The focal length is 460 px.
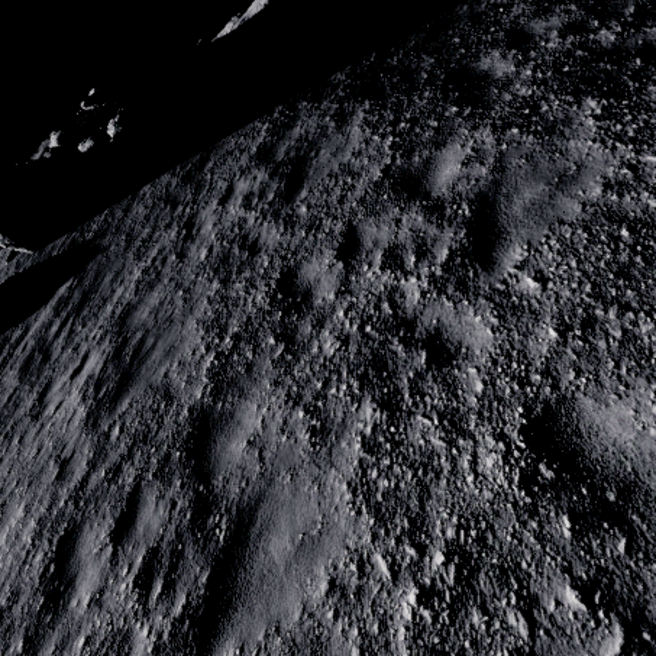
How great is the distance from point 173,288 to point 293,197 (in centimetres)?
271

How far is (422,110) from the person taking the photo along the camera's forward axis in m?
6.65

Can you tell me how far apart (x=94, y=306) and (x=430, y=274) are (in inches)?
319

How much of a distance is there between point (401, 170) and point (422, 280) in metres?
2.15

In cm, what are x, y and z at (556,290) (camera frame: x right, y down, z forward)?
(195, -32, 373)

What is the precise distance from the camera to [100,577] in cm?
557

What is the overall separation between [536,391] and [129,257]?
9.50 m

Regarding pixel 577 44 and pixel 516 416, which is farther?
pixel 577 44

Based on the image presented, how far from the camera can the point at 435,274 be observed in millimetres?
4775

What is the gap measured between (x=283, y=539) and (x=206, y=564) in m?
0.92

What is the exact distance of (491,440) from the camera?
347 cm

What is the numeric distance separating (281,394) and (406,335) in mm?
1622

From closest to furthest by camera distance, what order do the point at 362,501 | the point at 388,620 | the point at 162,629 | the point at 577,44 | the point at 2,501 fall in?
1. the point at 388,620
2. the point at 362,501
3. the point at 162,629
4. the point at 577,44
5. the point at 2,501

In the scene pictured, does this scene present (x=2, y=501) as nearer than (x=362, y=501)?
No

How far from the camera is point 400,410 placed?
417 cm

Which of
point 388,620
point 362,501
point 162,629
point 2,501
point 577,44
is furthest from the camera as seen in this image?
point 2,501

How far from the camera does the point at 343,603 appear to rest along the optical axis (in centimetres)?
359

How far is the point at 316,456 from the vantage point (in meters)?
4.51

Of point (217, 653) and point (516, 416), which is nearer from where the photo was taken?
point (516, 416)

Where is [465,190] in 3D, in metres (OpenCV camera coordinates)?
(1.63, -1.63, 5.17)

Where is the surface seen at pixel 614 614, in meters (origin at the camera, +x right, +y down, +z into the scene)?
(1.56, 1.54, 2.53)

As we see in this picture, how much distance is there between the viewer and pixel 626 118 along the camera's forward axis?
4.23 metres

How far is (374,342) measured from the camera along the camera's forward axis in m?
4.84
